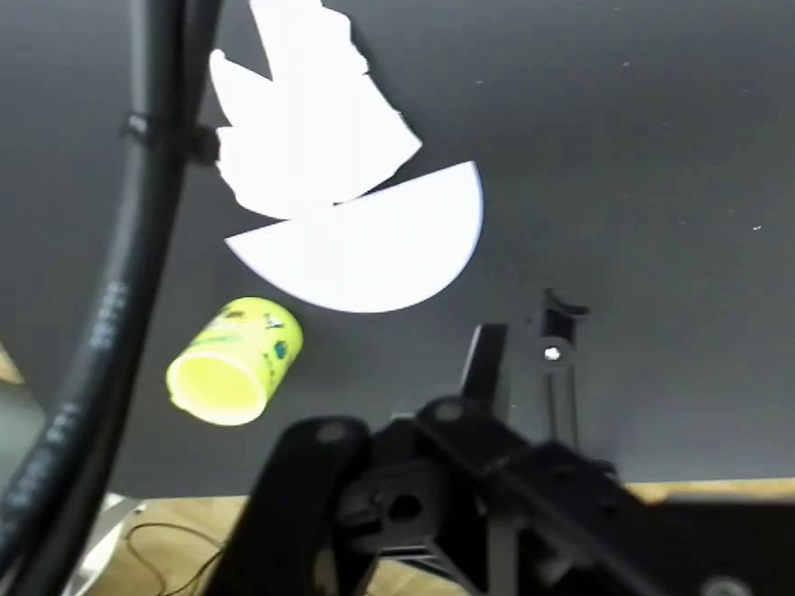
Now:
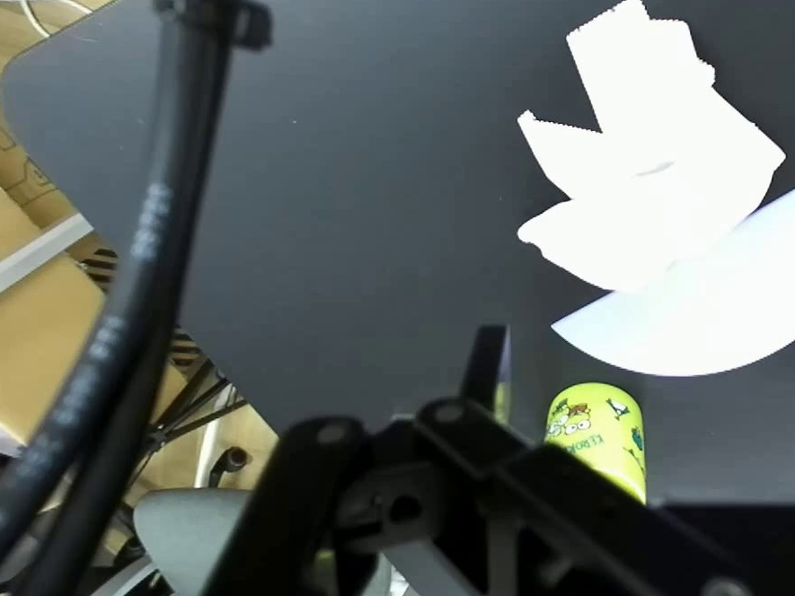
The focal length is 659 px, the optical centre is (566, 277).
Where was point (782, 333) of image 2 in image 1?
[417, 290]
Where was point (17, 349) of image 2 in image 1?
out of view
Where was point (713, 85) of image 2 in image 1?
[366, 73]
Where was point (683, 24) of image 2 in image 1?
[346, 19]
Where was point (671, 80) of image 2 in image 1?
[330, 60]
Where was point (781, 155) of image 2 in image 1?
[419, 143]
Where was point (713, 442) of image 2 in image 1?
[361, 375]
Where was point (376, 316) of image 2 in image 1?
[65, 195]
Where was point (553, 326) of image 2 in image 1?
[227, 240]
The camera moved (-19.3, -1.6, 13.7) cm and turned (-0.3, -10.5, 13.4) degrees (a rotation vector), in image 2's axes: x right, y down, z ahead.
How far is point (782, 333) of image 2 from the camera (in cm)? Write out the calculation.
In image 1: (417, 290)
Lens distortion: small
With the camera's turn undone = (417, 290) rotated by (0.3, 10.5, -13.4) degrees = (546, 306)
Disparity in x = 546 - 782 = -236 px
Pixels from centre = 546 - 566 = -20 px
Depth = (focal length * move right - pixels from centre * move ahead) / disparity = (659 * (-19.3) - (-20) * 13.7) / (-236) = (-12718.7 - (-274)) / (-236) = -12444.7 / (-236) = 52.7 cm
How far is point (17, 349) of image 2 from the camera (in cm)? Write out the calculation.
In image 1: out of view, so can't triangulate
Estimated depth ≈ 109.3 cm
